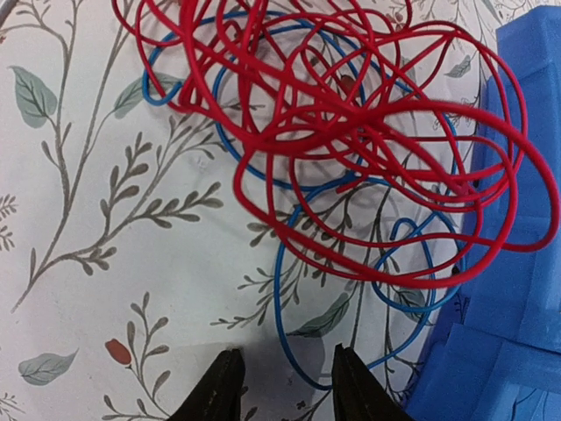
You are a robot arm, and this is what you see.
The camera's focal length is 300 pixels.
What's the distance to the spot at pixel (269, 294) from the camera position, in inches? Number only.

4

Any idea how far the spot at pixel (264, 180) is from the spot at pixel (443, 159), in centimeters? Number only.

9

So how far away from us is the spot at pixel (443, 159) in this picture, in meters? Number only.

0.13

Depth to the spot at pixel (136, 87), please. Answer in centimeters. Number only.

9

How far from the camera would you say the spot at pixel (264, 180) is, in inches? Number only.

4

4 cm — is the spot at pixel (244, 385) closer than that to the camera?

no

